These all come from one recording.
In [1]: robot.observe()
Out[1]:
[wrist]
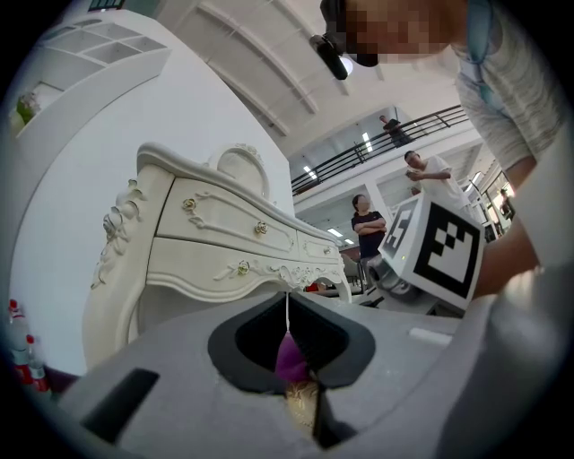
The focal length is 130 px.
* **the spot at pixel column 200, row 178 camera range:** 9.0 inches
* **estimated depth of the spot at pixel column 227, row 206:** 10.2 inches
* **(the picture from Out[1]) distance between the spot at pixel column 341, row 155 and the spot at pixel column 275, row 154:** 107.5 inches
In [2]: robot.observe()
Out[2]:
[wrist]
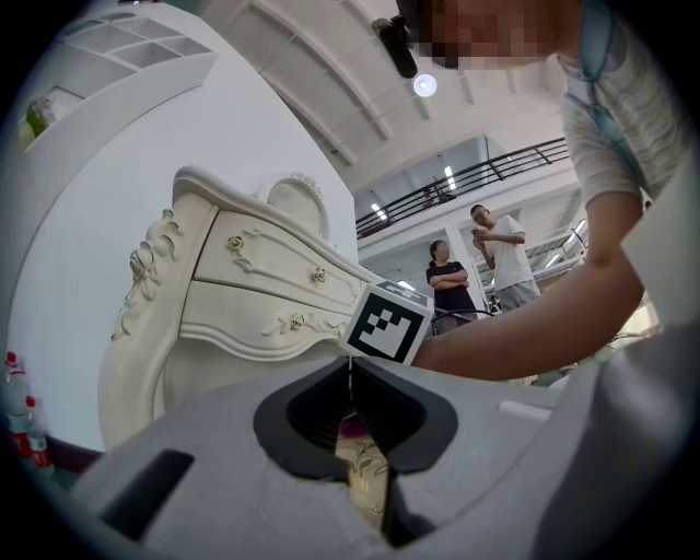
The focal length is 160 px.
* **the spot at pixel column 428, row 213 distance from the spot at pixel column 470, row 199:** 32.1 inches
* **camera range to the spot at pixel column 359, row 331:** 5.5 inches
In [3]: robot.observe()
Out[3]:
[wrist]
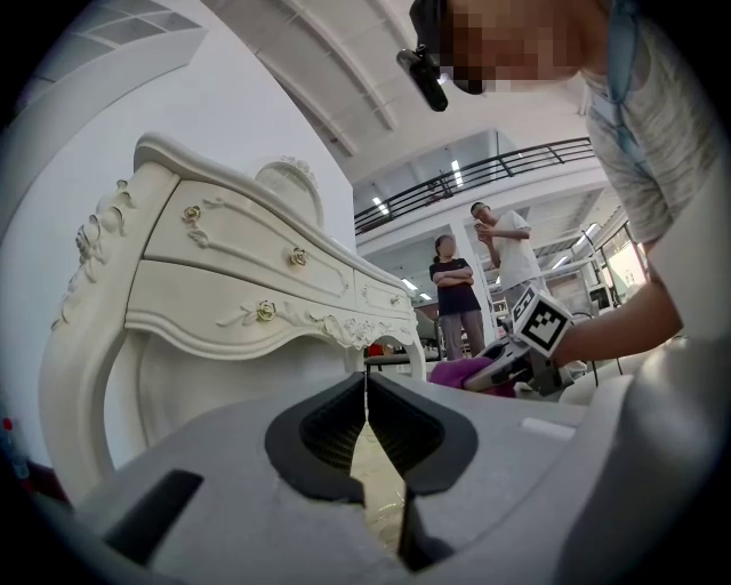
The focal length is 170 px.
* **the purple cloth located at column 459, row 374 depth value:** 10.0 inches
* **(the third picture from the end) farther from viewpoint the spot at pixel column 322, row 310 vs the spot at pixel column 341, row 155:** The spot at pixel column 341, row 155
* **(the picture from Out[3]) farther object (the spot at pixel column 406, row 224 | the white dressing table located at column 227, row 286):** The spot at pixel column 406, row 224
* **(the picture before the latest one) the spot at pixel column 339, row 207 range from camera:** 53.9 inches
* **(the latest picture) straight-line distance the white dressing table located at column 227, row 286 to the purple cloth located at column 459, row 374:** 14.3 inches
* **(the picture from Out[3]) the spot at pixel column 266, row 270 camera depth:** 8.7 inches
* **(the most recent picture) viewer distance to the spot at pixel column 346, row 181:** 60.1 inches
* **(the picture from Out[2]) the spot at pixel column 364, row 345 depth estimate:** 5.4 inches
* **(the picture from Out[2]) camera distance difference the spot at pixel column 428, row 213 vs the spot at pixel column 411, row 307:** 107.2 inches
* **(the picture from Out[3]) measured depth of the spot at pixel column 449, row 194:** 115.4 inches
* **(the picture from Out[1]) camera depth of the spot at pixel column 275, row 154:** 57.5 inches
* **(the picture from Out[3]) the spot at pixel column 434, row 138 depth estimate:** 116.5 inches
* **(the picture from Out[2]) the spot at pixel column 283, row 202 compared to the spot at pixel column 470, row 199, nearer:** The spot at pixel column 283, row 202
